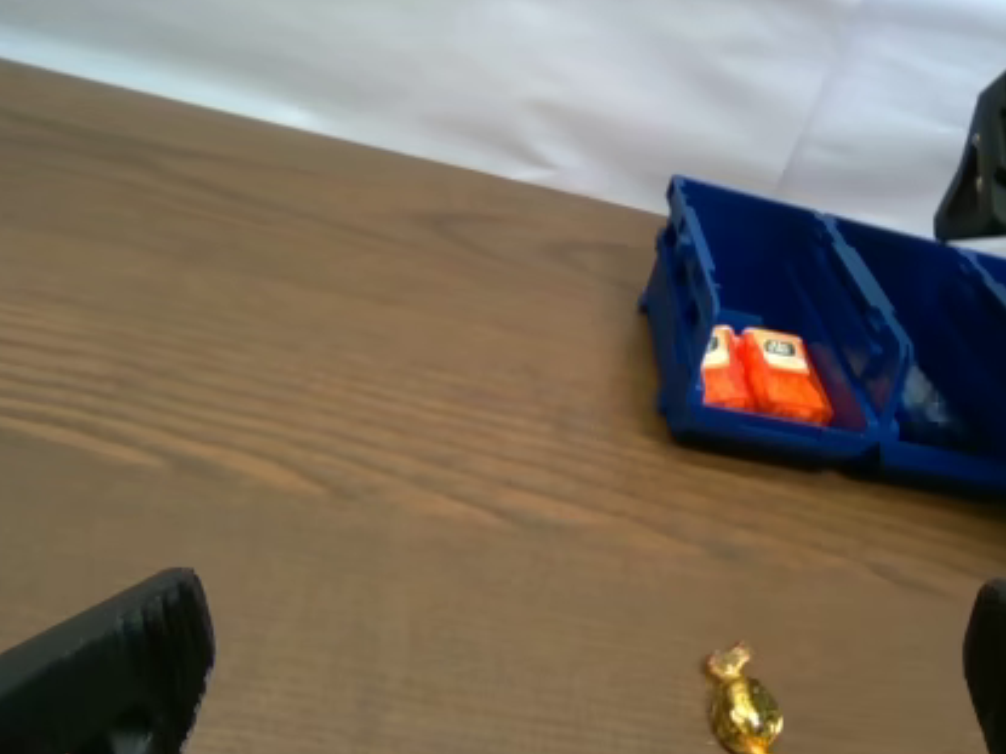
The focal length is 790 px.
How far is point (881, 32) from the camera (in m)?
0.546
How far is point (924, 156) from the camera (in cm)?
59.8
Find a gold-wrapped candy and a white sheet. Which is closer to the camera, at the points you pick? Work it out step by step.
Gold-wrapped candy: at (742, 711), depth ~ 26.8 cm
White sheet: at (580, 44), depth ~ 55.6 cm
Depths: 26.8 < 55.6
Answer: gold-wrapped candy
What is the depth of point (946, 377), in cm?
47.4
